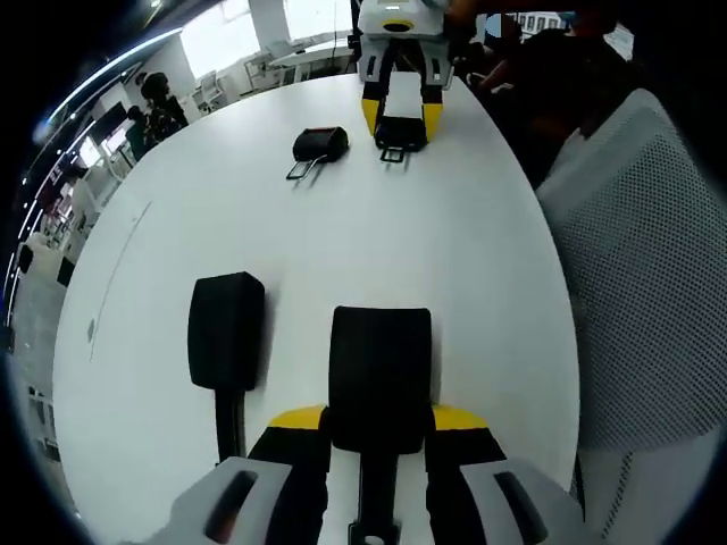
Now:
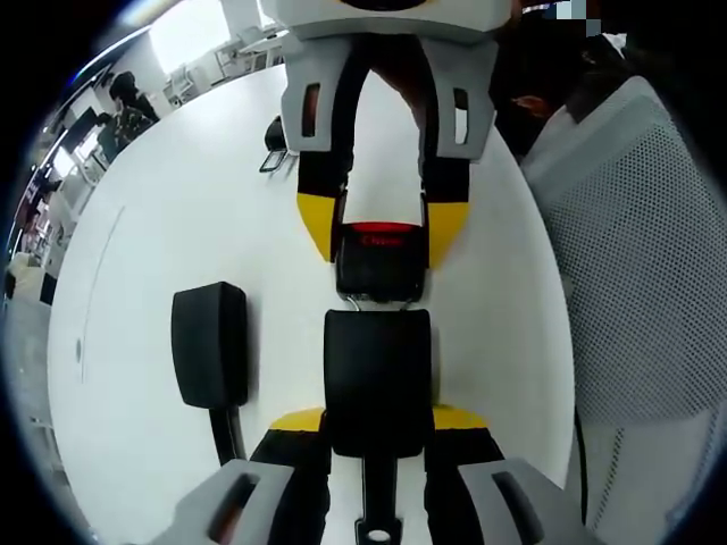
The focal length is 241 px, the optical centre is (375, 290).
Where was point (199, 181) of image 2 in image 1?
[227, 183]
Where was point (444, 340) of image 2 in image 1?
[450, 342]
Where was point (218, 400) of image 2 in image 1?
[226, 380]
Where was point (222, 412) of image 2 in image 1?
[228, 400]
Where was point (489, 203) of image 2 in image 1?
[499, 218]
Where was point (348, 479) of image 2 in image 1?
[345, 479]
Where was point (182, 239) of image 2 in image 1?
[207, 235]
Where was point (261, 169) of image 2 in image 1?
[288, 177]
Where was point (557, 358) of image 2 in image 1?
[562, 367]
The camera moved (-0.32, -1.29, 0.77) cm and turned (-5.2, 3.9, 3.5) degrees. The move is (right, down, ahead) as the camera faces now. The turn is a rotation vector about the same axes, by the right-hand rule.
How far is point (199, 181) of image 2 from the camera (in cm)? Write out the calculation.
Match in image 1: (227, 183)
Lens distortion: too large to triangulate
Depth ≈ 19.3 cm
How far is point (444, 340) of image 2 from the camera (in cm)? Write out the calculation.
Match in image 1: (450, 342)
Lens distortion: small
Corrected for the turn = (450, 342) rotated by (5.2, -3.9, -3.5) degrees = (434, 315)
Parallax in y = 315 - 340 = -25 px
Pixels from centre = 315 - 290 = 25 px
Depth = (focal length × move down - pixels from centre × move ahead) / parallax = (241 × (-1.29) - 25 × 0.77) / (-25) = (-310.89 - 19.25) / (-25) = -330.14 / (-25) = 13.2 cm
